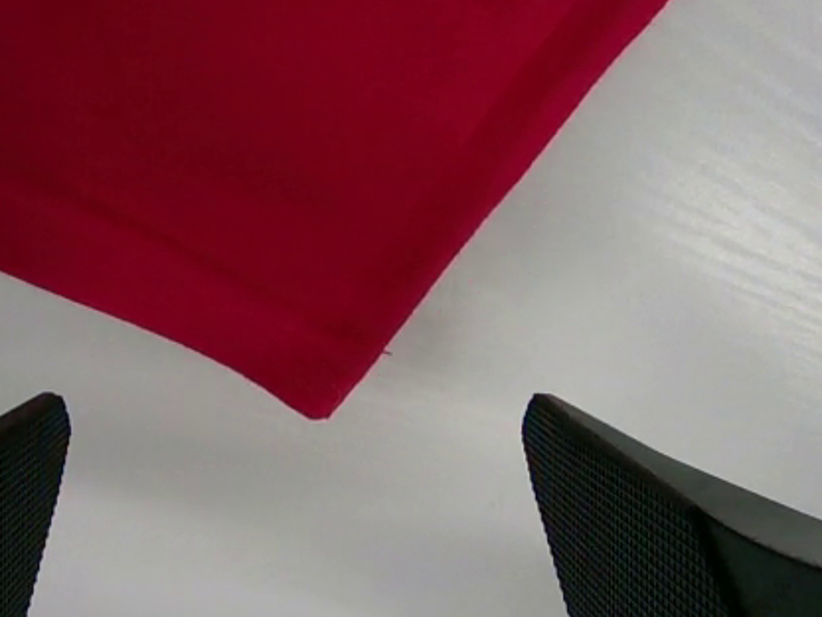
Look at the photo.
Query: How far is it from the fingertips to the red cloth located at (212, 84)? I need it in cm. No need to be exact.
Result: 6
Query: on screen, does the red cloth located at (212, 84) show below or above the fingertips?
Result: above
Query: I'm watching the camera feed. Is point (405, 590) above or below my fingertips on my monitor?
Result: below
